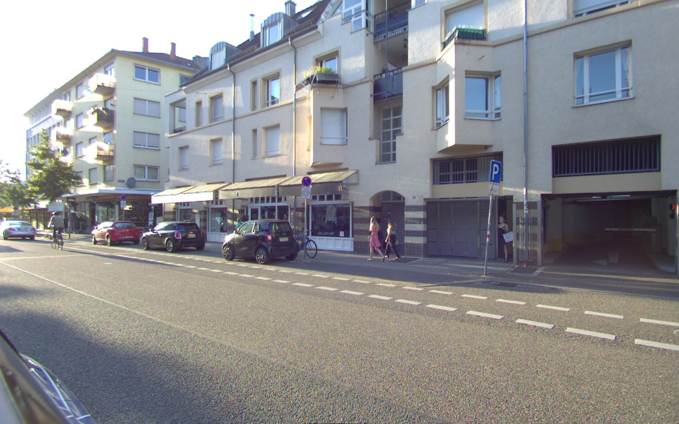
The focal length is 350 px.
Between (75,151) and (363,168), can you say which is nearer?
(363,168)

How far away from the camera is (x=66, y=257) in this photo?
44.9 feet

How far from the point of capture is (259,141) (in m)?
19.8

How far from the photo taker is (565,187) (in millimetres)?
10987

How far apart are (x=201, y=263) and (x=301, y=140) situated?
313 inches

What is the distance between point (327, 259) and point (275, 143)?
8434 mm

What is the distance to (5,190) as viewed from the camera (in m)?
43.4

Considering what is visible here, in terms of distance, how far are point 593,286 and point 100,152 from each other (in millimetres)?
36447

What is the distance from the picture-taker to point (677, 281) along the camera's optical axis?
8719mm

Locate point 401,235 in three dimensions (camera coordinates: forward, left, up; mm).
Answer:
(15876, -3031, -1103)

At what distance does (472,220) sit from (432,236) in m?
1.77

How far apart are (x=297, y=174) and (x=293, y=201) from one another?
136 centimetres

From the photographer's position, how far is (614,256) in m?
13.8

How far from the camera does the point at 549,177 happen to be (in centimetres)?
1112

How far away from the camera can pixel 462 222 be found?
14.2m

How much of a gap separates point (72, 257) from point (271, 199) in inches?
360

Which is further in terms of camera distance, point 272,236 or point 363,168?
point 363,168

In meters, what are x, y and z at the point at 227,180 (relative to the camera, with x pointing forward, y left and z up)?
(21.59, 6.54, 1.78)

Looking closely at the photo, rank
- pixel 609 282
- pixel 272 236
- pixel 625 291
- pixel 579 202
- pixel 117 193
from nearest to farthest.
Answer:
pixel 625 291 < pixel 609 282 < pixel 272 236 < pixel 579 202 < pixel 117 193

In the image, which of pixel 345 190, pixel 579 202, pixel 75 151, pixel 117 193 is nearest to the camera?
pixel 345 190

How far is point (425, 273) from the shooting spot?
34.3ft

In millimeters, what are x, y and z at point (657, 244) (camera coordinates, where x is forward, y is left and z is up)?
(13437, -12312, -1247)

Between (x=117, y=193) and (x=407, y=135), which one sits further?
(x=117, y=193)
